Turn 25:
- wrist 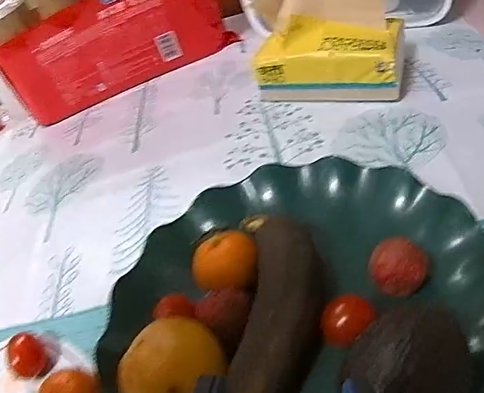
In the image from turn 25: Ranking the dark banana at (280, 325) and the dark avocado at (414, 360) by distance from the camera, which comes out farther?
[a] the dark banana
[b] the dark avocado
[a]

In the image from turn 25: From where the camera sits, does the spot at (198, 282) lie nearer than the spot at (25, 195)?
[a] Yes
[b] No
[a]

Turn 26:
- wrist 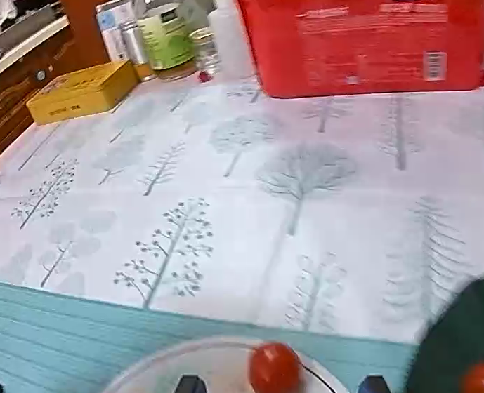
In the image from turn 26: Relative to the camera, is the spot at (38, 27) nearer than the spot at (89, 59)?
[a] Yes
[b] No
[b]

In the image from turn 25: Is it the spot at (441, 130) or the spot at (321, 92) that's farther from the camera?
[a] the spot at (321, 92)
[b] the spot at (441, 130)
[a]

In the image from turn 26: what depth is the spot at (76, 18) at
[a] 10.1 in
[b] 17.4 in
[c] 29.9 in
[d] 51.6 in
[c]

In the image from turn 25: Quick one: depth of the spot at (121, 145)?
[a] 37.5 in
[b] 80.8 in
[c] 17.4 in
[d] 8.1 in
[c]

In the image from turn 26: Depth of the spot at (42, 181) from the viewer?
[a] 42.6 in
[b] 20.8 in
[b]

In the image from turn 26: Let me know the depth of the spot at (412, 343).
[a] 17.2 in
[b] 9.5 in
[b]

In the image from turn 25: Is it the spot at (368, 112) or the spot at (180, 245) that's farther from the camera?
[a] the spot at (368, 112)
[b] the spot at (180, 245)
[a]

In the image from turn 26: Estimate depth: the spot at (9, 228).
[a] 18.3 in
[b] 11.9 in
[a]

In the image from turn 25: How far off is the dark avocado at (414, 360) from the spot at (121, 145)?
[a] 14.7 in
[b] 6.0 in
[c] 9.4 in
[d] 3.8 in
[a]

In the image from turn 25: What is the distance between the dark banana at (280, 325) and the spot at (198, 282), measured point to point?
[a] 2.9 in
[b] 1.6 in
[a]

